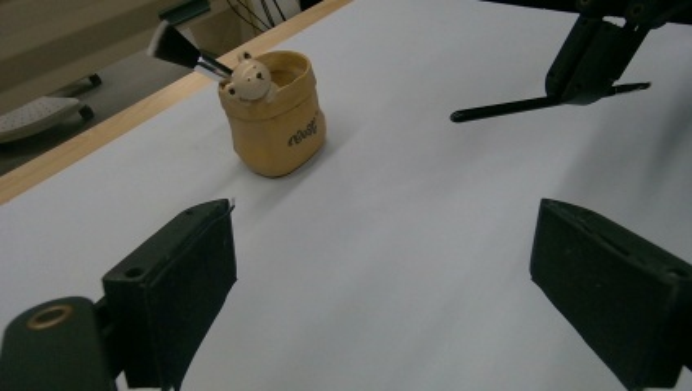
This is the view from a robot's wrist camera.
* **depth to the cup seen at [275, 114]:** 26.9 cm
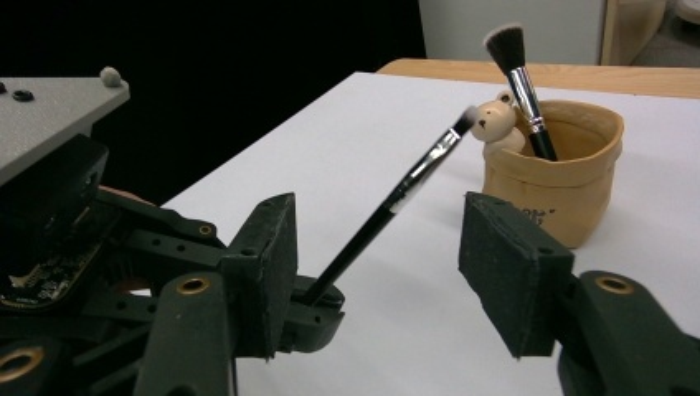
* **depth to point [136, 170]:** 98.0 cm
